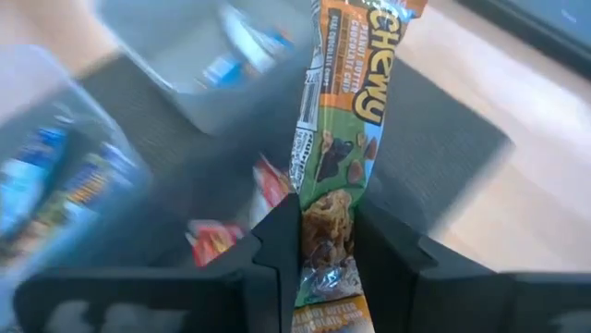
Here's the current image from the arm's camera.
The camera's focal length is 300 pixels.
how far is it the surface at [94, 109] to the green-and-orange granola bar at [337, 139]
In cm, please. Return JSON. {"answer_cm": 30.1}
Quick one: depth of the wrapper at [325, 242]? In cm, please. Return JSON. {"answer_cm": 9.5}
Where along the depth axis is the green-and-orange granola bar at [337, 139], counting from the camera? In cm, please. Return JSON. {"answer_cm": 9.3}
How long would a straight line from the wrapper at [325, 242] to the surface at [499, 316] be? In cm, please. Return JSON. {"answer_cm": 6.0}
please estimate depth for the surface at [522, 249]
In cm, please. Return JSON. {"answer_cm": 24.7}
